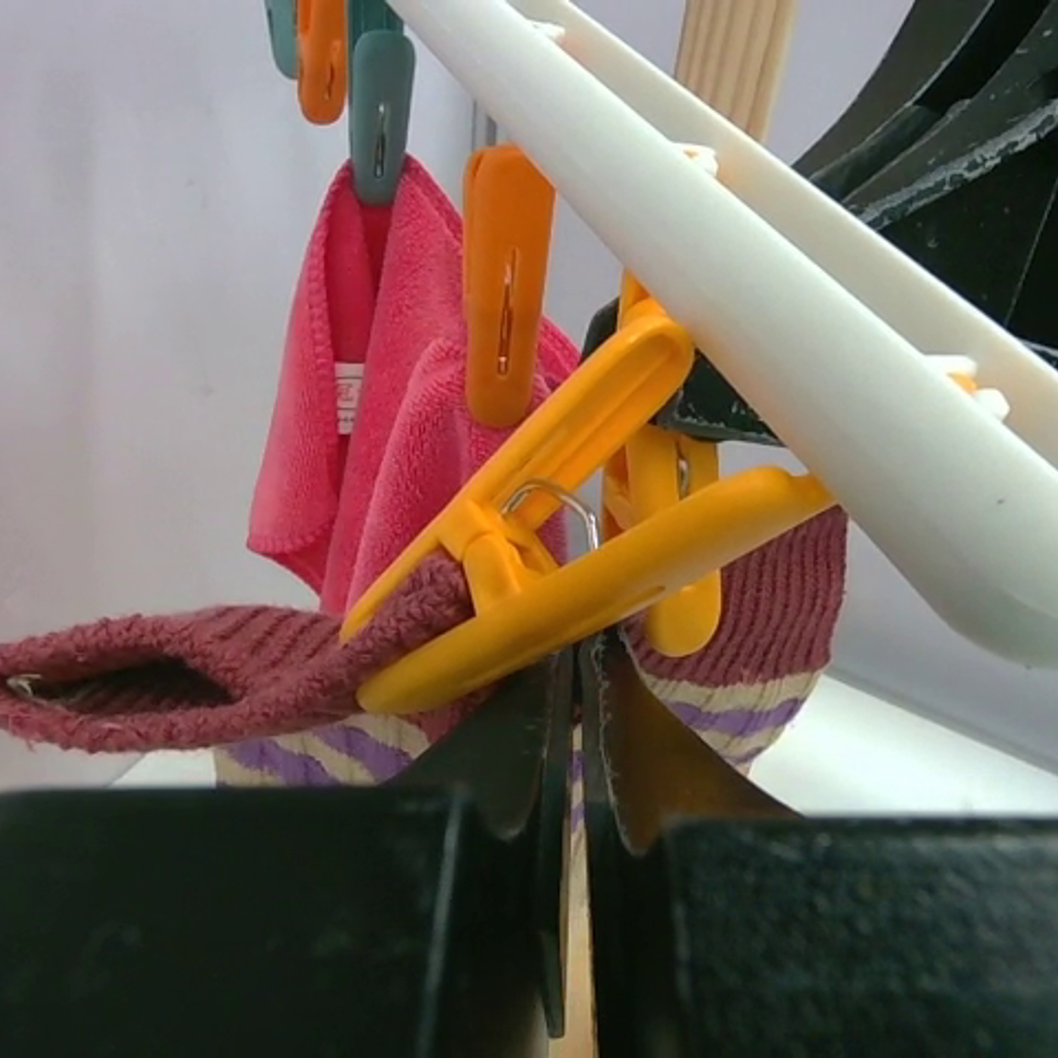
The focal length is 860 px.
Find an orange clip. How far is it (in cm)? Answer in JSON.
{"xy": [508, 197], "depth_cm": 16.5}
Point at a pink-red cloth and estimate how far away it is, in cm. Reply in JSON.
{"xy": [366, 274], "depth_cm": 25.7}
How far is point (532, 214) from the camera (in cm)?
16.7
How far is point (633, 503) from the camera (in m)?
0.134
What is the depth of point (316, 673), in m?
0.124
